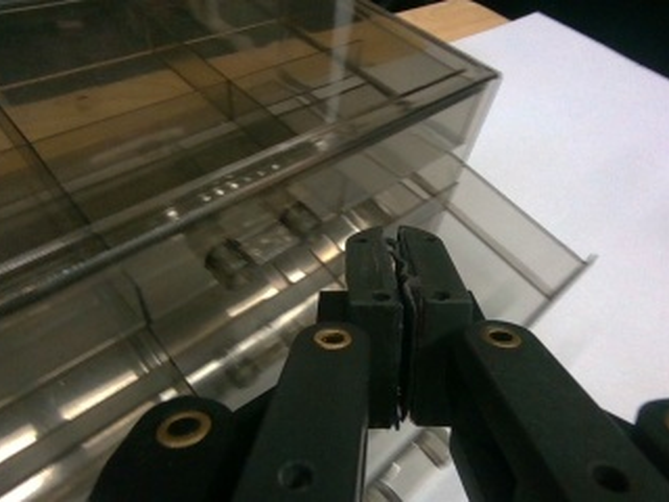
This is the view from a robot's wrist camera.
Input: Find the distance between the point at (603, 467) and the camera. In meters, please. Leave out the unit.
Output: 0.049
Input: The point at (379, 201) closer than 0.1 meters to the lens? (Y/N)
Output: N.
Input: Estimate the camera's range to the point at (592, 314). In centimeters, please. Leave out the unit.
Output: 23.9
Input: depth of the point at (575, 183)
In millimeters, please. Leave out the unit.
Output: 310
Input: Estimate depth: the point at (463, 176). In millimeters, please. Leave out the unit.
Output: 203
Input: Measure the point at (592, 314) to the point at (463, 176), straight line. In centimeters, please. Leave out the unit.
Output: 11.1
